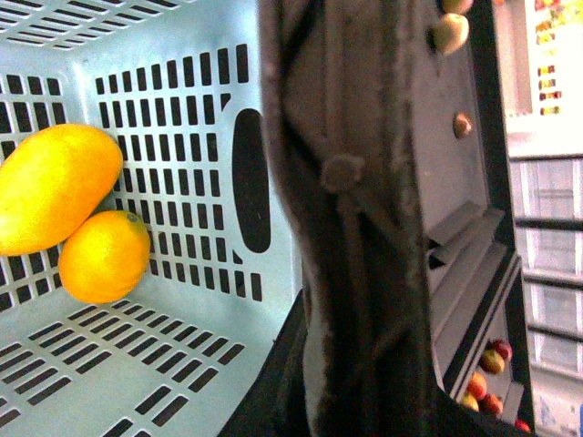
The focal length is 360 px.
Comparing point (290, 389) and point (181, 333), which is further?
point (181, 333)

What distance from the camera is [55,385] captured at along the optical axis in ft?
0.803

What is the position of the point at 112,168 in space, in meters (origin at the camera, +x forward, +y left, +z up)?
(0.285, 0.141, 0.043)

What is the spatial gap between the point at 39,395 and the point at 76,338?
0.178 ft

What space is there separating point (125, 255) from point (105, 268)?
0.057 feet

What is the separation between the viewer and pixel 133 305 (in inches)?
12.65

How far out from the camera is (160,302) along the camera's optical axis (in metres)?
0.317

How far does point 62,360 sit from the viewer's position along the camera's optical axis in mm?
264

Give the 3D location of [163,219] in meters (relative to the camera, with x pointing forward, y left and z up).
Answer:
(0.302, 0.106, 0.003)

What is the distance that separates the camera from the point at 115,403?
236 mm

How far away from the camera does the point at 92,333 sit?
11.42 inches

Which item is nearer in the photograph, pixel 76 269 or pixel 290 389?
pixel 290 389

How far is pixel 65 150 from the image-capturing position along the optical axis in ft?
0.842

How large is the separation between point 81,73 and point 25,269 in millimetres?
159

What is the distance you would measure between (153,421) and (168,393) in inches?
0.80

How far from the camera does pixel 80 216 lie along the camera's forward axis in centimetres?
27.7

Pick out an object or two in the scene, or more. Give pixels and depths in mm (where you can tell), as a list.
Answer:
- mango (50,187): 247 mm
- dark handle (251,182)
- lemon (103,256): 282 mm
